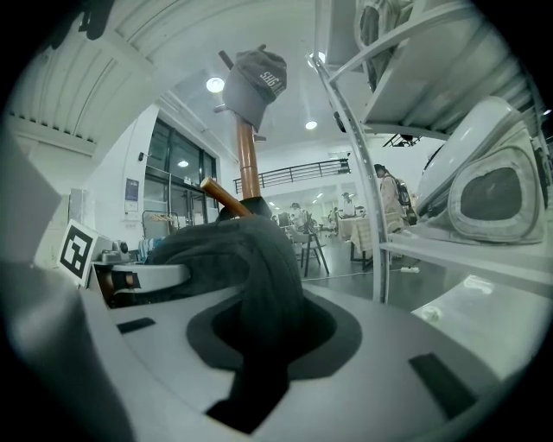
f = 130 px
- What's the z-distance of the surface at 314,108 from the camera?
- about 3586 mm
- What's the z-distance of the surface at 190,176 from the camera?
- about 3853 mm
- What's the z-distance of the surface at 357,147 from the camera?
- about 364 mm
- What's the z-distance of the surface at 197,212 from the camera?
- about 4013 mm
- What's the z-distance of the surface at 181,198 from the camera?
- about 3451 mm
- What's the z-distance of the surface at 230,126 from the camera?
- about 3983 mm
